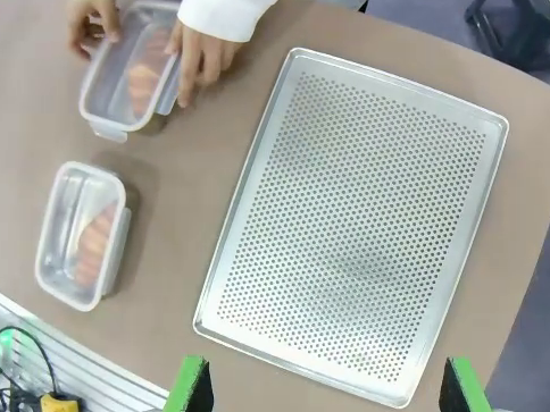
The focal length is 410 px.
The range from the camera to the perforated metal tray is 51.9 centimeters.
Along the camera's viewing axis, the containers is 51.1 centimeters out.
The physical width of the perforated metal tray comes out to 31.0 centimeters.
